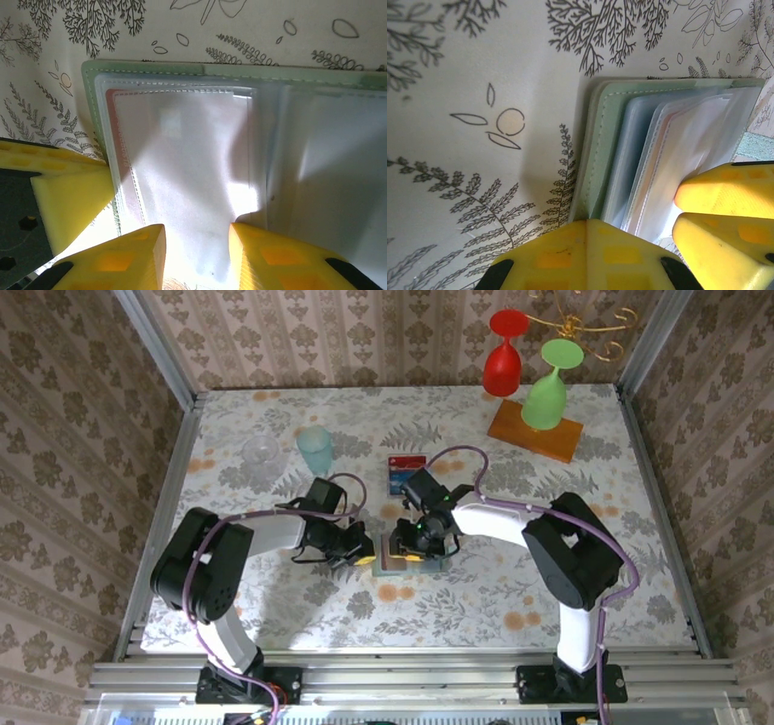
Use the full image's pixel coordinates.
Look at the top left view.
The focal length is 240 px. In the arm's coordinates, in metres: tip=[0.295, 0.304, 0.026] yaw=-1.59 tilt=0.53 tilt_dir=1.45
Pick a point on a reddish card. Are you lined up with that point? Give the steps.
Reddish card: pixel (114, 137)
Where the gripper would land: (207, 222)
Gap right in the image ≈ -0.044 m
Gap up in the image ≈ 0.032 m
Image right, in the arm's axes = (cos(yaw), sin(yaw)) = (cos(-1.59), sin(-1.59)) = (-0.019, -1.000)
Image up, in the arm's axes = (-sin(yaw), cos(yaw)) = (1.000, -0.019)
Move = gap right × image right + gap up × image up = -0.044 × (-0.019, -1.000) + 0.032 × (1.000, -0.019) = (0.033, 0.043) m
Target = tip + move = (0.295, 0.304) + (0.033, 0.043) = (0.328, 0.347) m
Length of the move = √(0.033² + 0.043²) = 0.054 m
Lined up (within 0.02 m)? 0.054 ≥ 0.02, so no
